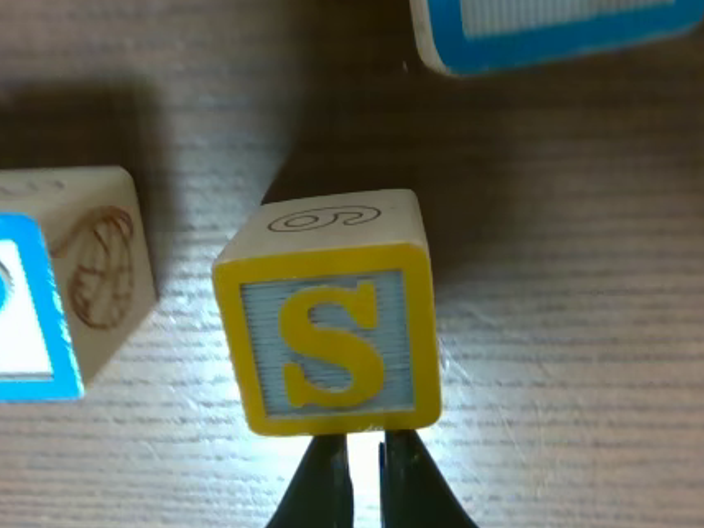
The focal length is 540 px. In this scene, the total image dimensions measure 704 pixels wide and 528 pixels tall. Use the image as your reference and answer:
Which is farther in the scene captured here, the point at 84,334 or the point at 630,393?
the point at 630,393

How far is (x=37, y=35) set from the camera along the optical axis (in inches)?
3.60

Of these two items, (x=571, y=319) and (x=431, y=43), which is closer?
(x=431, y=43)

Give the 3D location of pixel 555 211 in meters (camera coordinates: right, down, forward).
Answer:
(0.037, -0.010, 0.098)

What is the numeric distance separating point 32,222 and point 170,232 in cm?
3.3

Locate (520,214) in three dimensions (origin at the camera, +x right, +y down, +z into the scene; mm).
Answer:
(31, -9, 99)

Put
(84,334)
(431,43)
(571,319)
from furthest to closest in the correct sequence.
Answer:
1. (571,319)
2. (84,334)
3. (431,43)

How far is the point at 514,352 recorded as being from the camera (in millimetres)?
109

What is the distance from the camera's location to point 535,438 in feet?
0.382

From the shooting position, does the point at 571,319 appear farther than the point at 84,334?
Yes

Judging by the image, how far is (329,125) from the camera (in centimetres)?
9.5

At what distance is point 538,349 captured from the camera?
0.108 m

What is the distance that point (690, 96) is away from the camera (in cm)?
9.0

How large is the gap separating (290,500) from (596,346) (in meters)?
0.072

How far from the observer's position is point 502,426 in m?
0.116

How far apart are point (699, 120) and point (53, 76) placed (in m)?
0.113

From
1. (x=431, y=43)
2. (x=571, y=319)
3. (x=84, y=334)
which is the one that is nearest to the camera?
(x=431, y=43)

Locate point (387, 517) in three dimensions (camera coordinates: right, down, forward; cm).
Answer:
(0.4, 2.9, 6.1)

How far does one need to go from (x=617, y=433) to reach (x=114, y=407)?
0.364 feet

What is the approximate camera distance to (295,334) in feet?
0.250

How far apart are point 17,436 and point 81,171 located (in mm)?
69

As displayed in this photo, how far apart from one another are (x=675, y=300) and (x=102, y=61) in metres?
0.115

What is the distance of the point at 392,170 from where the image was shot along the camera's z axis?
0.318ft
